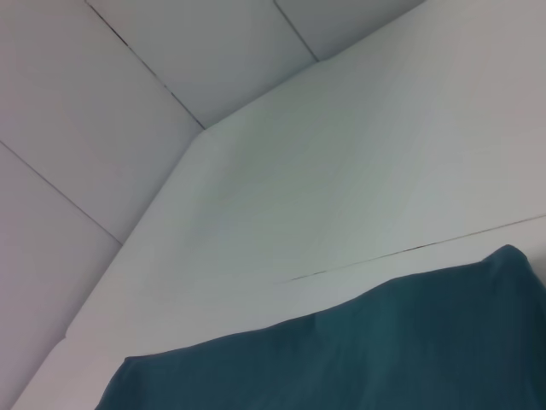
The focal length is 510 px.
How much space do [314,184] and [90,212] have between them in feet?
1.875

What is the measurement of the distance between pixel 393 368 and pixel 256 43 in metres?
0.830

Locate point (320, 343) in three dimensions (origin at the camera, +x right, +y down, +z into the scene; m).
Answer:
(0.036, 0.118, 0.447)

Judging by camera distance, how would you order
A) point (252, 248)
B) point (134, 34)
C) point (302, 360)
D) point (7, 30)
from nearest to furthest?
point (302, 360) < point (252, 248) < point (7, 30) < point (134, 34)

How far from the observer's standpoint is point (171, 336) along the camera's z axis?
649mm

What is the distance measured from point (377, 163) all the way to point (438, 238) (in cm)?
17.9

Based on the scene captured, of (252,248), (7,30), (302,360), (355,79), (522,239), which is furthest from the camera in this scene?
(7,30)

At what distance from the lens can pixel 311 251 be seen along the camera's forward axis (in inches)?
22.21

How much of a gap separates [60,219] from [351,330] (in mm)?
751

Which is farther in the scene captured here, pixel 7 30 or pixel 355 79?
pixel 7 30

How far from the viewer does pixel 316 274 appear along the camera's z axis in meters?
0.527

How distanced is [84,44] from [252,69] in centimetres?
36.1

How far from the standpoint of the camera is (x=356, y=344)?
1.364 feet

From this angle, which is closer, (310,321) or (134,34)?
(310,321)

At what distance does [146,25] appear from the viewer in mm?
1126

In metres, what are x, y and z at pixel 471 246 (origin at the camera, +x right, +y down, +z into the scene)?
(0.153, 0.031, 0.412)

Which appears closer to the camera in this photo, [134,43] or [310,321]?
[310,321]

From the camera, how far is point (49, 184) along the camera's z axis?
3.293 ft

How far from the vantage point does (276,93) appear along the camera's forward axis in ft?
3.579

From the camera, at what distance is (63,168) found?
3.375ft

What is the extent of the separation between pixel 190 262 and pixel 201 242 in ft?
0.136

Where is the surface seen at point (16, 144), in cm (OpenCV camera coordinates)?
(-48.7, -11.6, 97.3)

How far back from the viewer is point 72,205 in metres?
1.029
